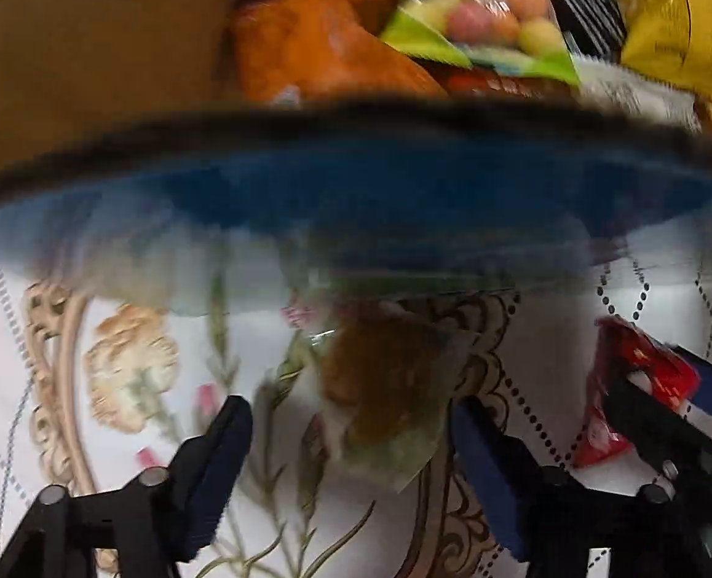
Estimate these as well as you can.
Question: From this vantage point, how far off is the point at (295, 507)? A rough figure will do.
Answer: 13 cm.

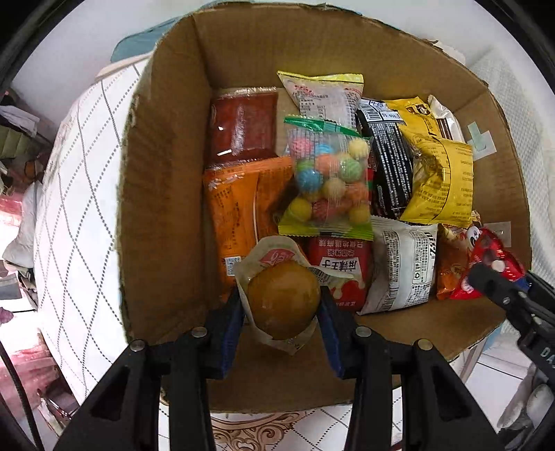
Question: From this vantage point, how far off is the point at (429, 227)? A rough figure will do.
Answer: 16 cm.

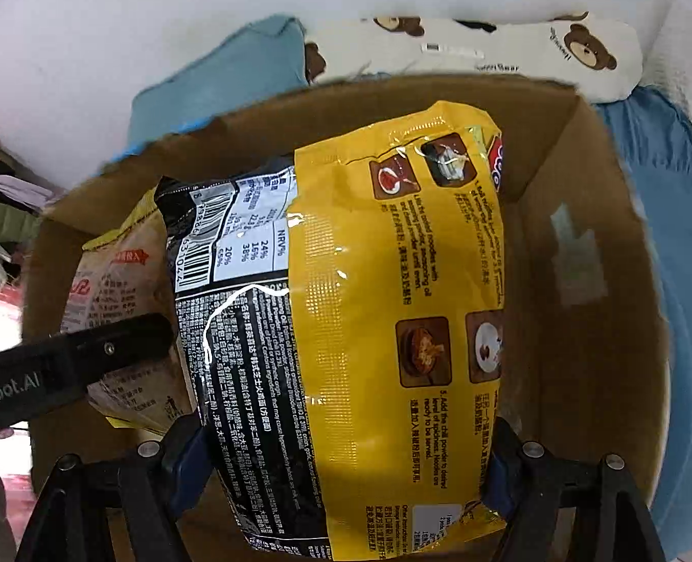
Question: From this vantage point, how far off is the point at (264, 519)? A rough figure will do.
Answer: 7 cm.

